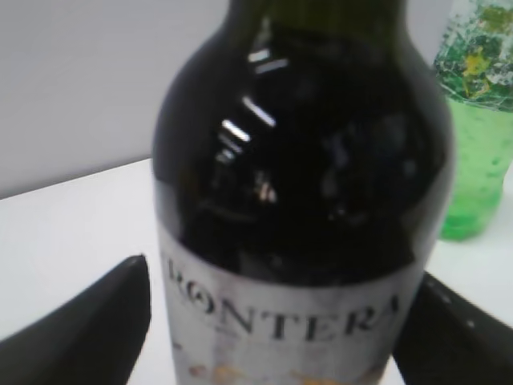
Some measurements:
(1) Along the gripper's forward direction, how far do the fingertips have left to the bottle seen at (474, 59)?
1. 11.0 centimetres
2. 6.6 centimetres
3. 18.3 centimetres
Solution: 1.
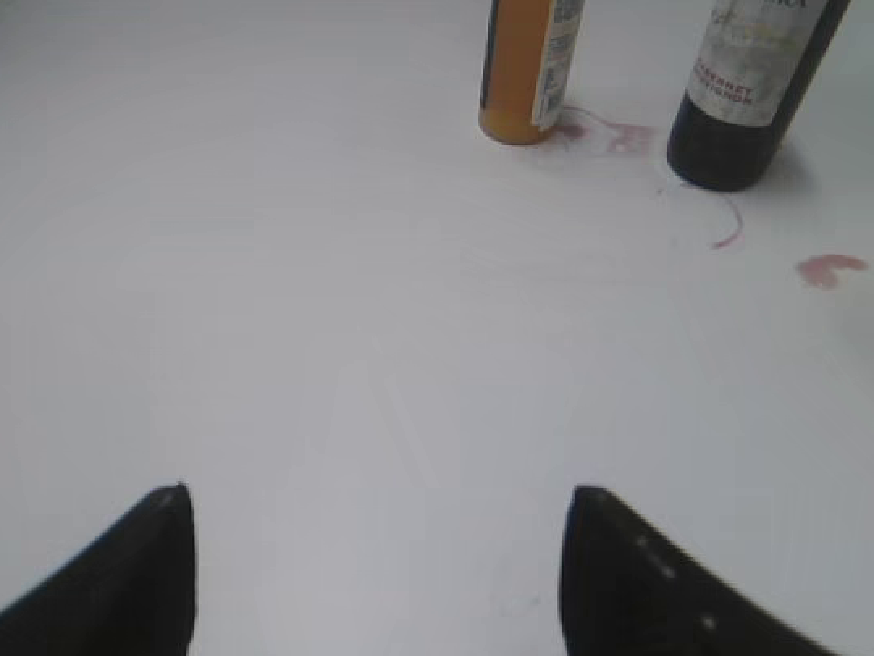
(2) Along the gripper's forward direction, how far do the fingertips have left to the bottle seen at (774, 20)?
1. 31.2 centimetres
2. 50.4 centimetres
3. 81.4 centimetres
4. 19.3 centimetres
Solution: 1.
